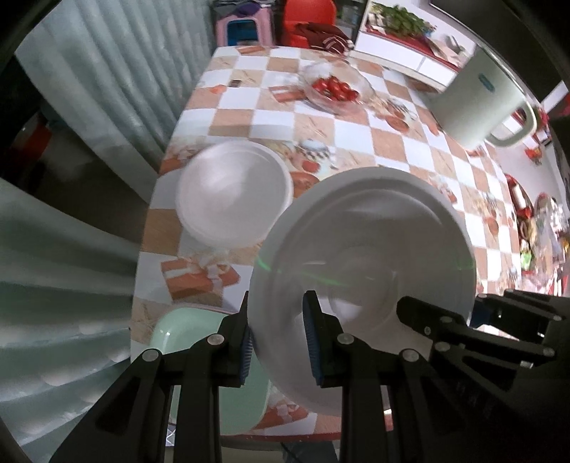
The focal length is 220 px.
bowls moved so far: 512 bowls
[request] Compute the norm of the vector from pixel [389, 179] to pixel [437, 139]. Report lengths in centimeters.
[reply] In the real scene, pixel [389, 179] and pixel [437, 139] are separated by 39 cm, point to point.
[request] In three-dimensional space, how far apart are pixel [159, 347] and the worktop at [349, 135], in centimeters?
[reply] As the crow flies, pixel [159, 347] to the worktop at [349, 135] is 39 cm.
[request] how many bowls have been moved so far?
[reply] 512 bowls have been moved so far.
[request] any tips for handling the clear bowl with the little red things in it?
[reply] keep it level so nothing spills
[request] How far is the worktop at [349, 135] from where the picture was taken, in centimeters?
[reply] The z-distance from the camera to the worktop at [349, 135] is 31 cm.
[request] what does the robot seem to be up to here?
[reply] moving a bowl at the table
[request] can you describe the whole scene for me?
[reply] a black gripper is reaching over a table with a checked, patterned cloth, with a big whitish bowl right by its fingers. a smaller white bowl, a pale green one and a clear bowl of small red things are also on the table, and a grey jug-like container with a handle is at the top right. a pale grey-green curtain hangs on the left.
